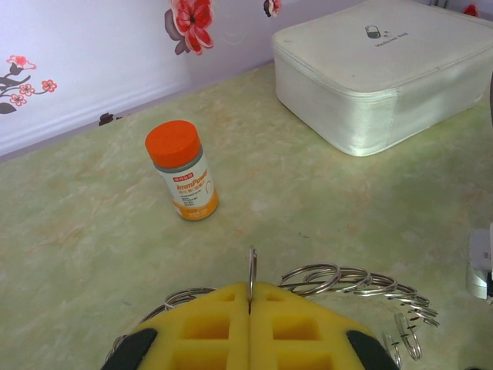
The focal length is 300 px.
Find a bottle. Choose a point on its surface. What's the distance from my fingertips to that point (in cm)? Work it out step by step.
Where the fingertips would meet: pixel (250, 279), depth ≈ 9.5 cm
Bottle: pixel (173, 146), depth ≈ 28.3 cm
Ahead = object depth - fingertip depth = 28.3 - 9.5 = 18.8 cm
Right of the fingertips ≈ -6.9 cm
Down from the fingertips ≈ -6.6 cm
Straight-line distance = √(ahead² + right² + down²) = √(18.8² + (-6.9)² + (-6.6)²) = 21.1 cm
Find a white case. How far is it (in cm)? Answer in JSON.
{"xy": [372, 72], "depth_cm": 35.5}
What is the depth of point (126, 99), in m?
0.55
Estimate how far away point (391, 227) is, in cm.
31.7
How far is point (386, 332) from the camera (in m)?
0.25
